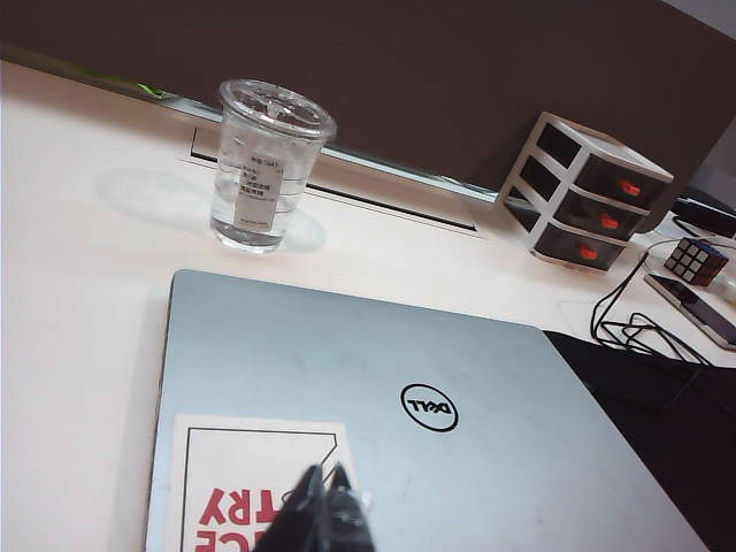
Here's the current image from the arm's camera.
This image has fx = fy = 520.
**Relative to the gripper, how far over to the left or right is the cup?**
Left by 71 millimeters

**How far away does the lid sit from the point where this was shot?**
About 403 millimeters

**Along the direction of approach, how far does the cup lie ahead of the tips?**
About 324 millimeters

